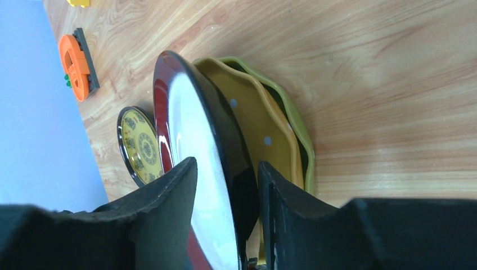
**How far must I translate sideways so my jaws align with the small black yellow-patterned plate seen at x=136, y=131?**
I need to move sideways to line up with the small black yellow-patterned plate, and the move is 0.162 metres to the left.

**Estimate how much forward motion is left before the fingertips draw even with the small black yellow-patterned plate.**
The remaining forward travel before the fingers are even with the small black yellow-patterned plate is 0.178 metres.

